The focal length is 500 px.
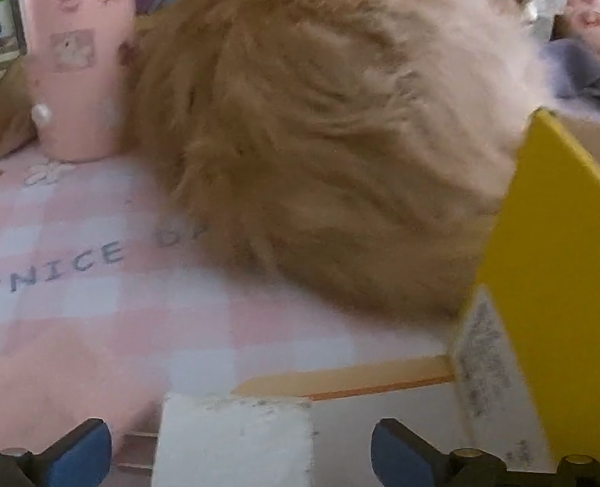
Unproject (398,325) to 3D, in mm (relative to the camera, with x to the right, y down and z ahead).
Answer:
(46, 37, 231)

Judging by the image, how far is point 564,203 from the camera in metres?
0.132

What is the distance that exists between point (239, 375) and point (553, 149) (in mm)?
148

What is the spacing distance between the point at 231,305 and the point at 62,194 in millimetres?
152

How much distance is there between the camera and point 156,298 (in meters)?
0.236

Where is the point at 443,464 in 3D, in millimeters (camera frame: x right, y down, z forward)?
(30, 43, 93)

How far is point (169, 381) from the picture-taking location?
0.658ft

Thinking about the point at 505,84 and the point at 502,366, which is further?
the point at 505,84

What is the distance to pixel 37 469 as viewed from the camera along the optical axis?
0.082 m

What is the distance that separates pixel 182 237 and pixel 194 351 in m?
0.080

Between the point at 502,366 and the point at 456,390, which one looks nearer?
the point at 502,366

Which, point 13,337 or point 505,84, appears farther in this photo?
point 505,84

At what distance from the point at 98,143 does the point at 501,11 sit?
330mm

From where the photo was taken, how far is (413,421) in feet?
0.635

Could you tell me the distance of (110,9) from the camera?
0.937 feet

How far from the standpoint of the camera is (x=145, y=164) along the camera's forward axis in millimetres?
330

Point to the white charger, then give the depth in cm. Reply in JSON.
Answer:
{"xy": [232, 468], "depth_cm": 14.7}

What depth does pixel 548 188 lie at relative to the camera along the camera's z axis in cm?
14.0
